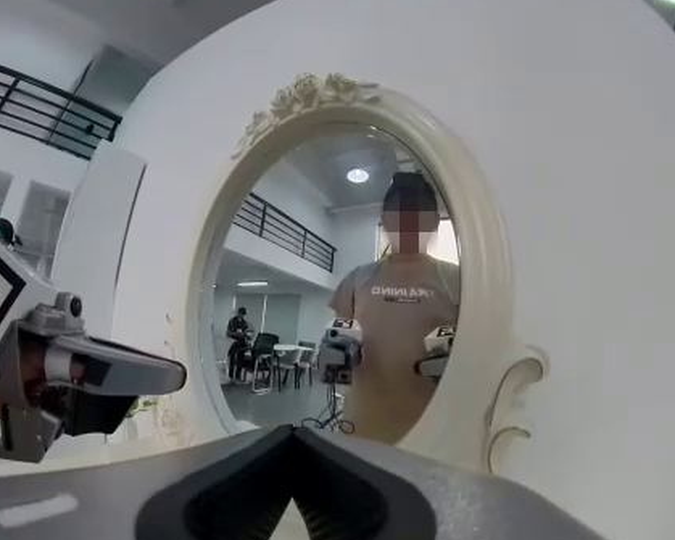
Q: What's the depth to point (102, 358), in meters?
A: That's 0.108m.
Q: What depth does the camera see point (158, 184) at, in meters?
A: 0.736m, roughly.
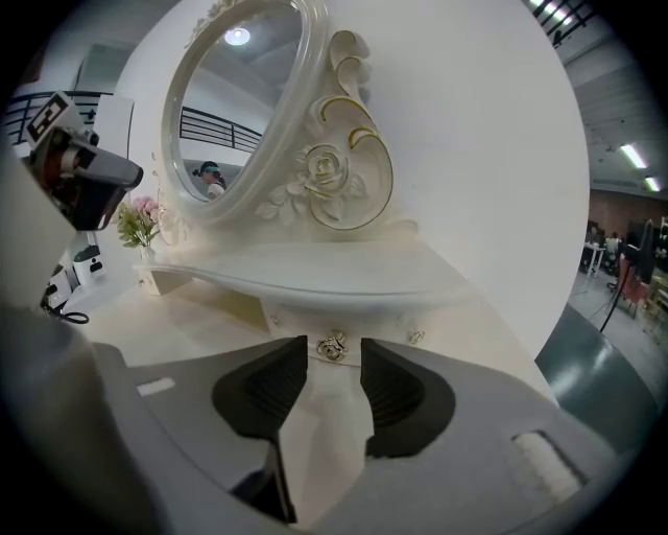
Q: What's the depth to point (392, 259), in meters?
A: That's 0.144m.
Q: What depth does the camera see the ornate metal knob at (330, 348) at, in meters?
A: 0.131m, roughly.
